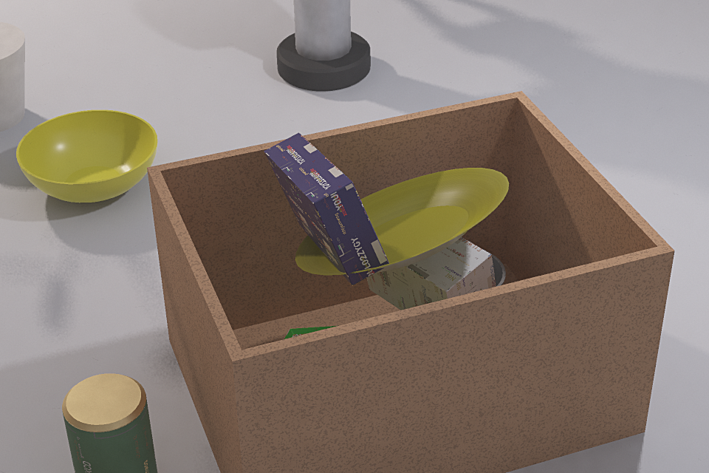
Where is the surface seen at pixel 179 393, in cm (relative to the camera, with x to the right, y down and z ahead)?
(-17.8, 15.9, 131.1)

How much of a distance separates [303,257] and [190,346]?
137 millimetres

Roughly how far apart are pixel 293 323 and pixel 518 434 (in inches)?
12.14

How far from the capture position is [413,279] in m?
1.23

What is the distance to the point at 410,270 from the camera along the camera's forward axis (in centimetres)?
122.7

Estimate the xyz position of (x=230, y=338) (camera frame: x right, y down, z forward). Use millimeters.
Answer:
(-100, 82, 1042)

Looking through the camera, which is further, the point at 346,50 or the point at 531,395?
the point at 346,50

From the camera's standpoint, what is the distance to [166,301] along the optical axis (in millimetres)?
1328

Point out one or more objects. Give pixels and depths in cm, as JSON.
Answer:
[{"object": "plate", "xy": [420, 216], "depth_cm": 124.7}, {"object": "box", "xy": [327, 208], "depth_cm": 110.0}]

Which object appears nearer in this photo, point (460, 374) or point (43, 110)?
point (460, 374)

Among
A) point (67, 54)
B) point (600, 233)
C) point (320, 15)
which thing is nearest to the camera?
point (600, 233)

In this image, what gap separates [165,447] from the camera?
125.0 cm

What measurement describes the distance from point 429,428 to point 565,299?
166mm

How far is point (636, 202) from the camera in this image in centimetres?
157.2

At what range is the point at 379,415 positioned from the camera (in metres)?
1.11

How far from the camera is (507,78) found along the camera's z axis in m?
1.82

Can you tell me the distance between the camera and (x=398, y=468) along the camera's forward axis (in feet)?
3.80

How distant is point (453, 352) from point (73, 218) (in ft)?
2.09
